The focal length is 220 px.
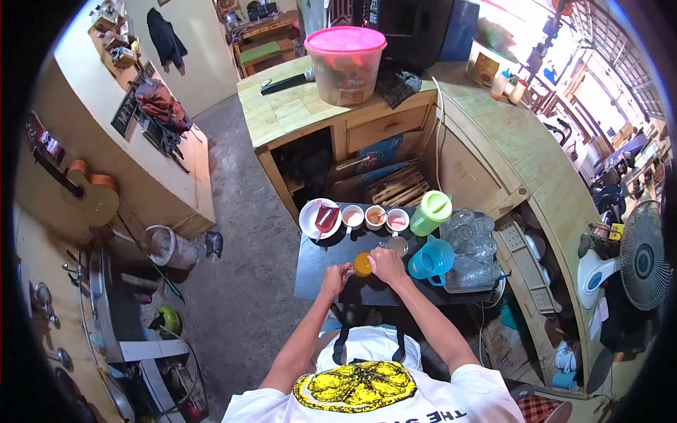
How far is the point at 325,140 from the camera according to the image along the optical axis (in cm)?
81.9

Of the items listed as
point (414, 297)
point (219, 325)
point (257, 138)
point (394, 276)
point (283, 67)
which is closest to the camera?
point (414, 297)

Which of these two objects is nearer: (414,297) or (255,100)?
(414,297)

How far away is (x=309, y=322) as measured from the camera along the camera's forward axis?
18.01 inches

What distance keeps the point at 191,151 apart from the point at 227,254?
38.84 inches

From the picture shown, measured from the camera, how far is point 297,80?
0.770m

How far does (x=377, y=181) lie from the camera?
40.84 inches

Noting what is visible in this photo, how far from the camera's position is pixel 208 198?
5.186 ft

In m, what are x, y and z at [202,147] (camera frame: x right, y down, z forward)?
(-1.480, -0.665, 1.786)

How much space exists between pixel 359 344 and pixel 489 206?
0.771 m

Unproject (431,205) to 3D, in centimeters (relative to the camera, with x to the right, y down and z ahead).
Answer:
(26.9, -2.5, 66.1)

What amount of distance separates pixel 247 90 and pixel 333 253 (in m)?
0.805

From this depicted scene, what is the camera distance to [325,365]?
40.9cm

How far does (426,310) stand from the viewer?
45.3 centimetres

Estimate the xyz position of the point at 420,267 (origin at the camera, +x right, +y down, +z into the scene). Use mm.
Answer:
(245, 182, 681)

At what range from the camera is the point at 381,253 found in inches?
22.23

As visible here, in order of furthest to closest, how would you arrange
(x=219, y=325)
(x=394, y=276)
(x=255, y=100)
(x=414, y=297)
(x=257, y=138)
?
1. (x=219, y=325)
2. (x=255, y=100)
3. (x=257, y=138)
4. (x=394, y=276)
5. (x=414, y=297)

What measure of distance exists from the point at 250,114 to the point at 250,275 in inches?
46.43

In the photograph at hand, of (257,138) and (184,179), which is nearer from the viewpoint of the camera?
(257,138)

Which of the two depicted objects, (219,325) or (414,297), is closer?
(414,297)

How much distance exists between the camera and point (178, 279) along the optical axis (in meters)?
1.307

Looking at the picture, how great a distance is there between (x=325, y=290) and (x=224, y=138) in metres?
2.092

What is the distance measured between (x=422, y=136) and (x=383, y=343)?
969mm
